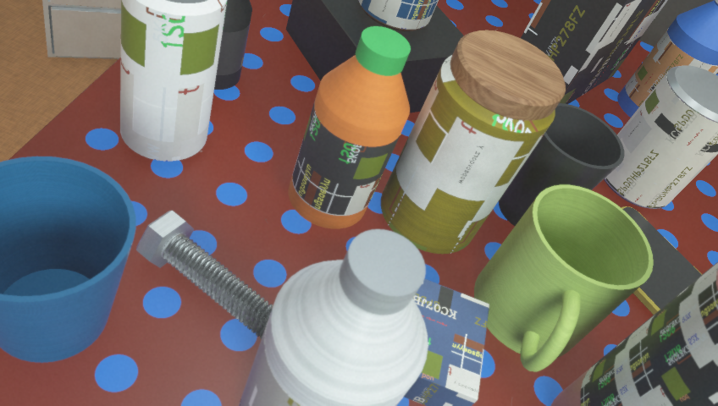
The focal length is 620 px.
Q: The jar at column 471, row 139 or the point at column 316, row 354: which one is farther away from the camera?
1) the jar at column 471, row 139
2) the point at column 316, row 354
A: 1
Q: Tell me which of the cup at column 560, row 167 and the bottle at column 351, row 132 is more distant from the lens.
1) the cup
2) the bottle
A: 1
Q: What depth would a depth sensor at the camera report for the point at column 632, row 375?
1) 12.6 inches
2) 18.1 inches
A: 1
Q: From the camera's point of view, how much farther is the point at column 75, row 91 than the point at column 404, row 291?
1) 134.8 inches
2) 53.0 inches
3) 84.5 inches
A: 2
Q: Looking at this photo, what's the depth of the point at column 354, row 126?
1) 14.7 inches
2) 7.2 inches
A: 1
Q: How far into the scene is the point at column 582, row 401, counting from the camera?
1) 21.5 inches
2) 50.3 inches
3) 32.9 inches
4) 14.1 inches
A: 4
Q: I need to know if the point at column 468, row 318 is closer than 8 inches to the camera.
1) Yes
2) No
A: 2
